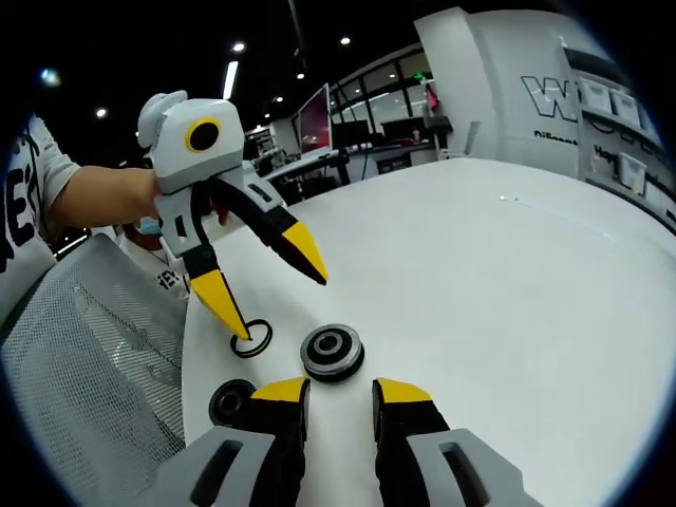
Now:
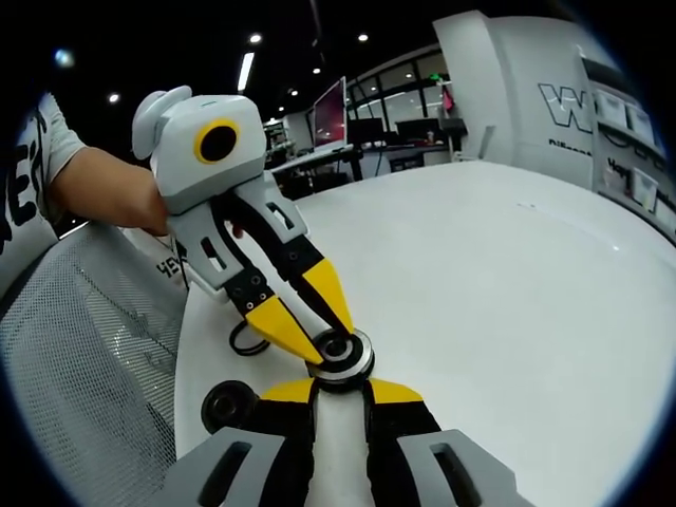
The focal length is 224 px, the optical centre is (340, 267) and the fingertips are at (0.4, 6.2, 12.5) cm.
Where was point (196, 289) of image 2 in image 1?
[195, 298]
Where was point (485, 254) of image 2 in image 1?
[469, 248]
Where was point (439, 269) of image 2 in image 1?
[425, 266]
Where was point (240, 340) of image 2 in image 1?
[240, 344]
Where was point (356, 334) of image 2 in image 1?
[345, 329]
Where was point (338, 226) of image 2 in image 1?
[327, 227]
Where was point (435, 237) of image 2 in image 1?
[421, 235]
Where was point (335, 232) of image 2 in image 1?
[324, 233]
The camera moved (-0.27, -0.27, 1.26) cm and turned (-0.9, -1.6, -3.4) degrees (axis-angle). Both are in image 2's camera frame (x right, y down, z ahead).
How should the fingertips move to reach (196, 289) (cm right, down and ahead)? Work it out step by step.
In image 1: (195, 298)
Lens distortion: too large to triangulate
Depth by eye ≈ 26.6 cm
Right of the camera ≈ -20.0 cm
Down from the camera ≈ 3.1 cm
From the fingertips = (right, down, depth) − fingertips = (-20.0, 3.1, 26.6) − (0.4, 6.2, 12.5) = (-20.4, -3.1, 14.1) cm
Would closing now pinch that exact spot? no
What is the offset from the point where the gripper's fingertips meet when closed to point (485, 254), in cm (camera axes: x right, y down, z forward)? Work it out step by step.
In image 1: (469, 248)
Lens distortion: too large to triangulate
Depth by eye ≈ 20.4 cm
Right of the camera ≈ 15.5 cm
Down from the camera ≈ -1.5 cm
From the fingertips = (right, down, depth) − fingertips = (15.5, -1.5, 20.4) − (0.4, 6.2, 12.5) = (15.1, -7.7, 7.9) cm
Would closing now pinch that exact spot? no
